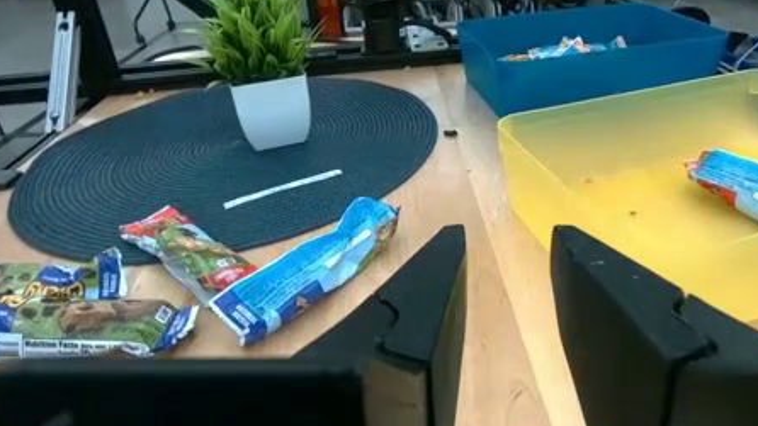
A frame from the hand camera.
Query: is the white pot over 40 mm wide
Result: Yes
Query: Report the depth value at the yellow tray. [mm]
Result: 429 mm
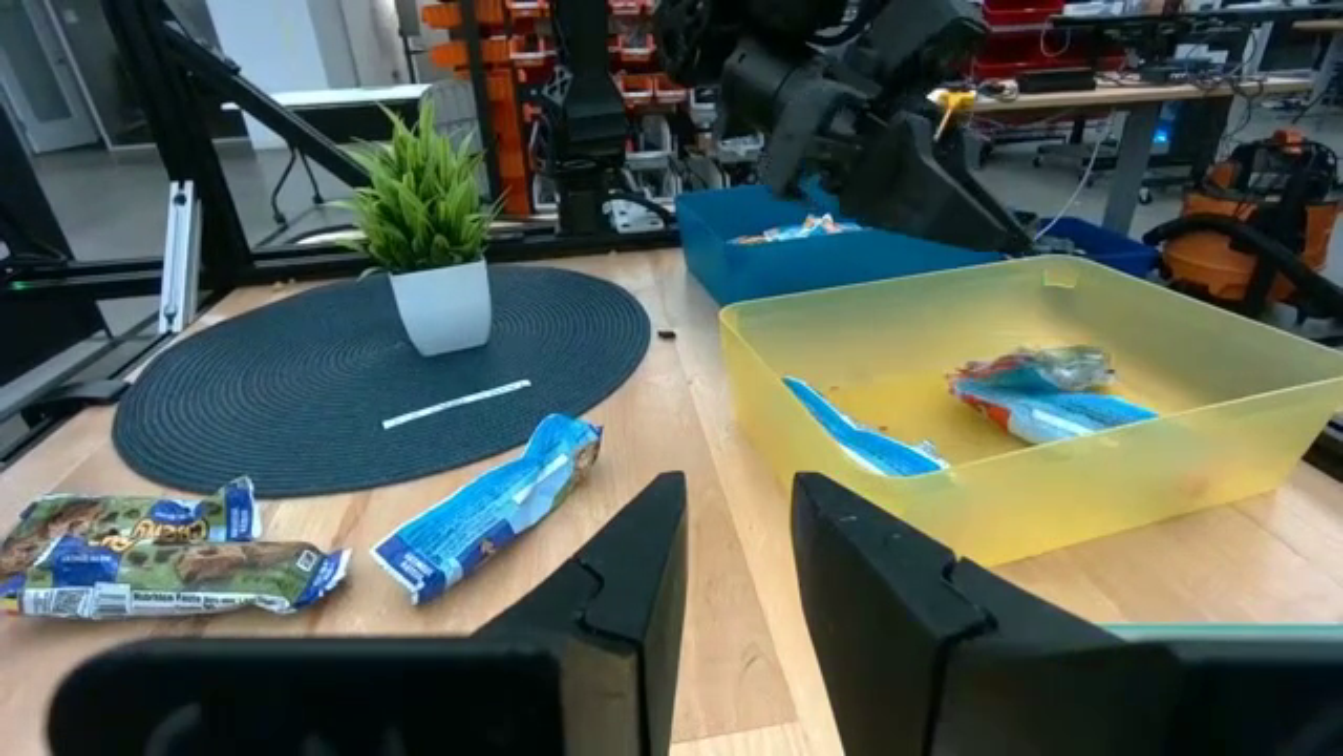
Query: Report the depth value at the yellow tray. [mm]
Result: 360 mm
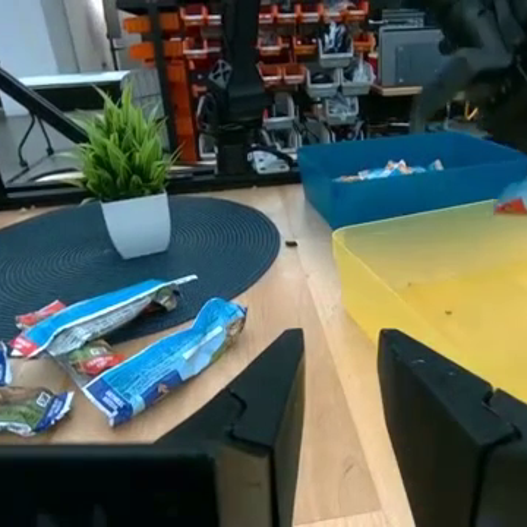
Query: Report the depth value at the white pot. [mm]
Result: 482 mm
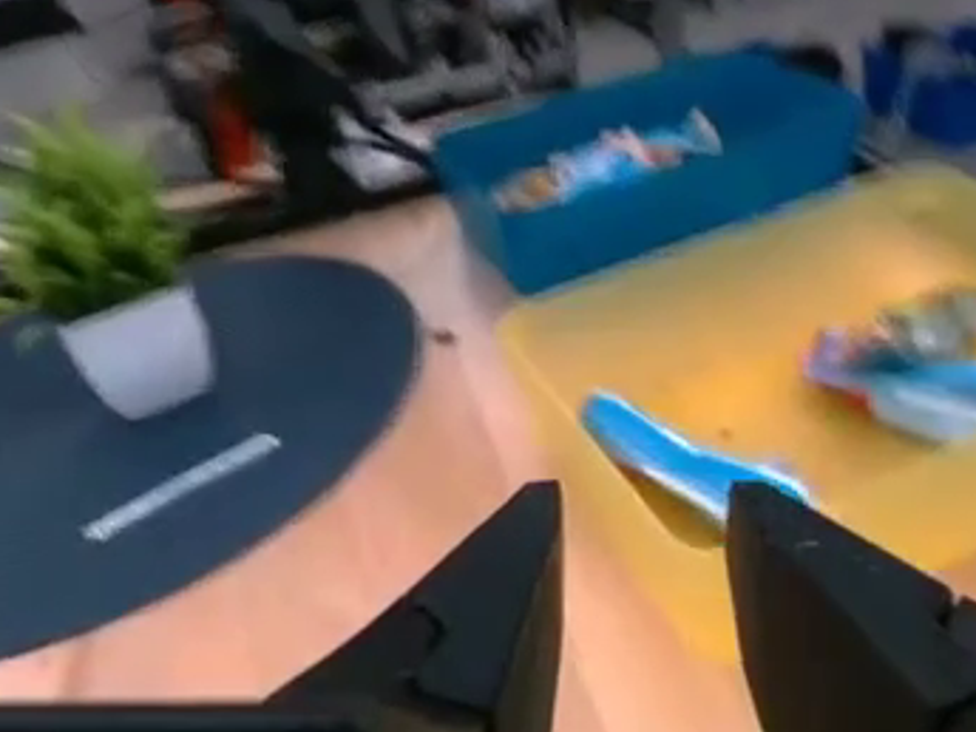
Query: Report the depth value at the teal bin. [mm]
Result: 551 mm
